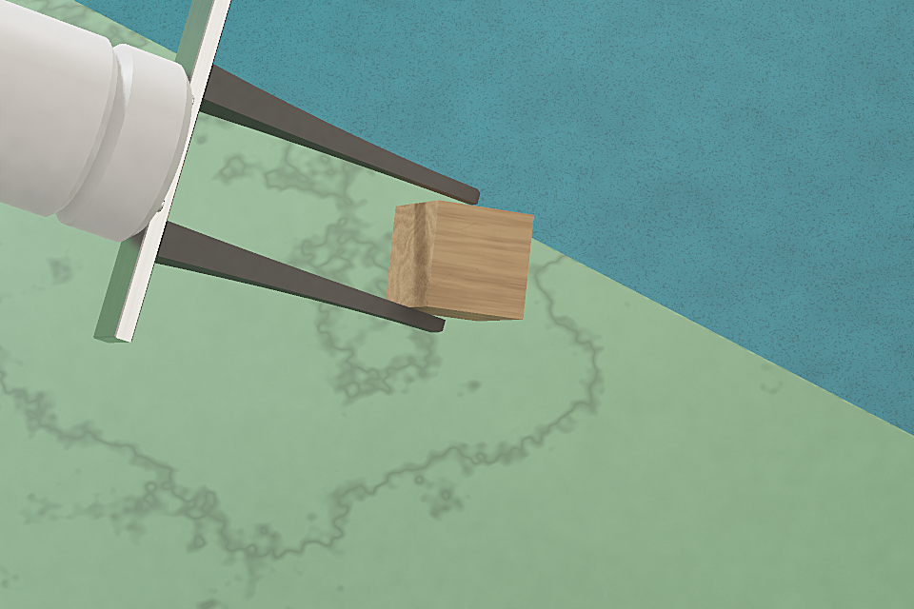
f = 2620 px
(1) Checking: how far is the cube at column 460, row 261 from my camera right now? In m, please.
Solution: It's 0.86 m away.
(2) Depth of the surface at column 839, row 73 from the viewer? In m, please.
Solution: Around 2.11 m.
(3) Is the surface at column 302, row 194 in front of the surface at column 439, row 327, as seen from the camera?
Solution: No
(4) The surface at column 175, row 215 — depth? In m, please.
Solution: 1.11 m or so.
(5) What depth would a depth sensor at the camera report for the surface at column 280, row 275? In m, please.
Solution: I'd estimate 0.85 m.
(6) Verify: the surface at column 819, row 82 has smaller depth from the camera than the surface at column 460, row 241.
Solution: No
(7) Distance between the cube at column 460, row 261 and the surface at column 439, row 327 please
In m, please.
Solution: roughly 0.03 m
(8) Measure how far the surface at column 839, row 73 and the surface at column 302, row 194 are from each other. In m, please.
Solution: 1.08 m or so.
